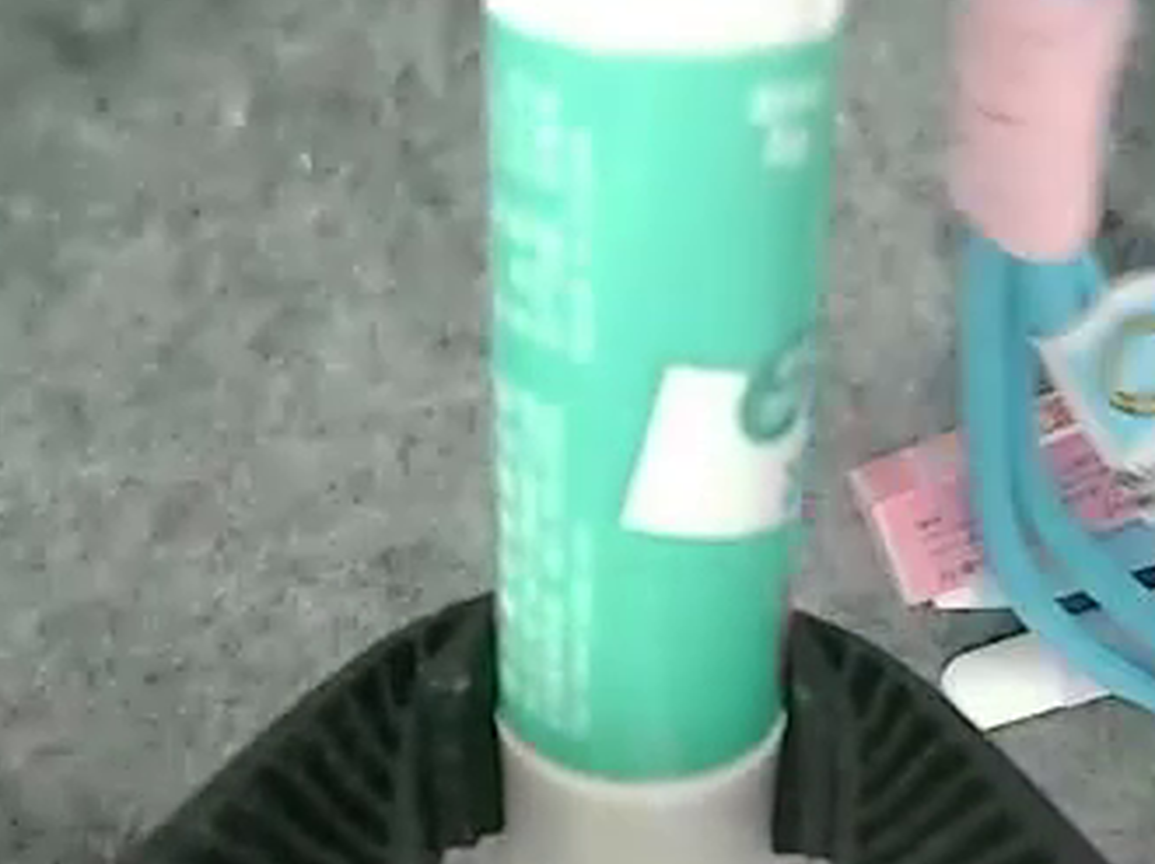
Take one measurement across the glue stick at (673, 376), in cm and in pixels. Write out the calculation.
Physical size ~ 2.0 cm
Opposite edges: (495, 376), (810, 376)
Size in pixels = 810 - 495 = 315 px
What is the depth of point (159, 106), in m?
0.198
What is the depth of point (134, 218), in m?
0.202
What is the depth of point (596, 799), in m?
0.115
